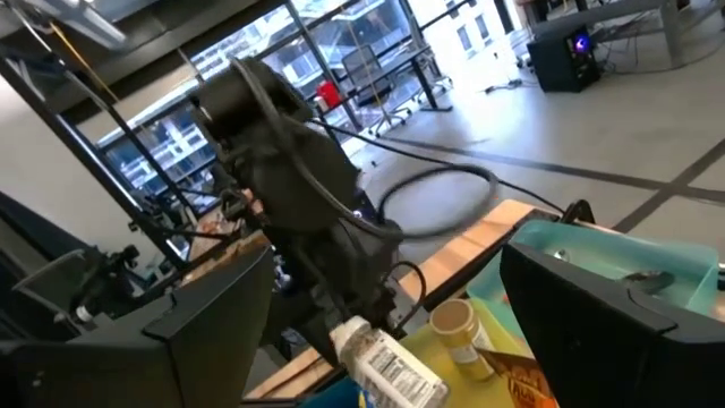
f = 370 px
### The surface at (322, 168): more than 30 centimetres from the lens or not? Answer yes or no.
no

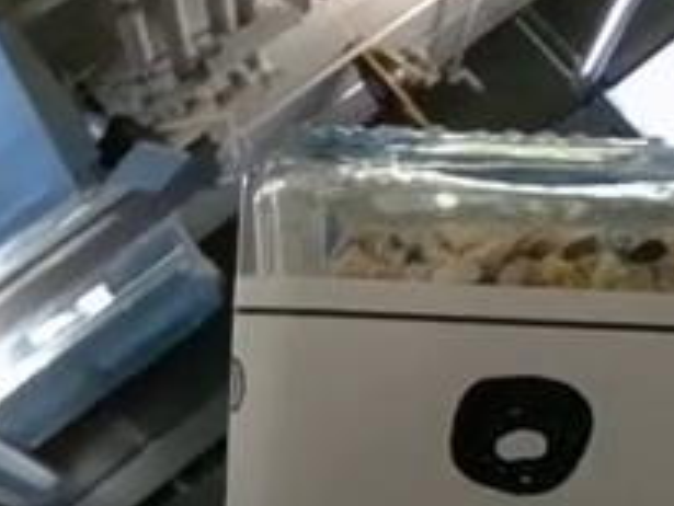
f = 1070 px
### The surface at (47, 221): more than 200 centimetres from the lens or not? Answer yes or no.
yes

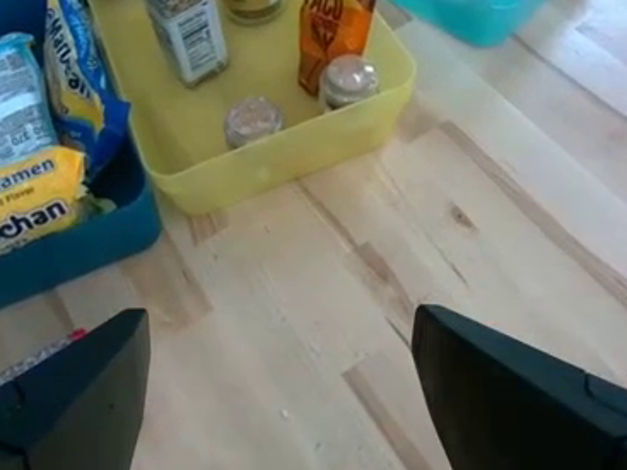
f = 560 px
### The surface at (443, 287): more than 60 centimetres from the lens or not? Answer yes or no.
no

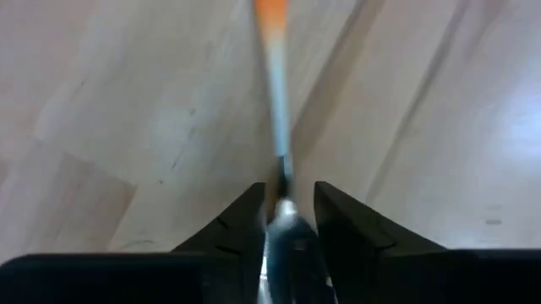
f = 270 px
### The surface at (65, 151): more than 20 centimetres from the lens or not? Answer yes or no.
no

